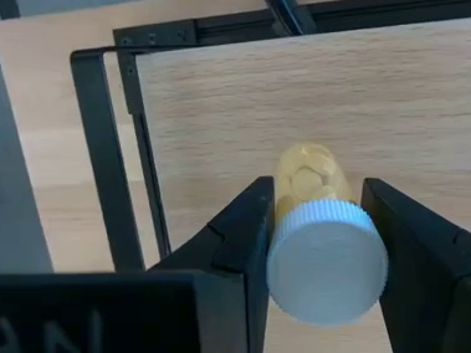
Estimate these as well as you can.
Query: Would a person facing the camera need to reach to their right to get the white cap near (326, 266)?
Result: no
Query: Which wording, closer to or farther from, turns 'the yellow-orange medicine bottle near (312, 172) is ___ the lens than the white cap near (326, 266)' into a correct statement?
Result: farther from
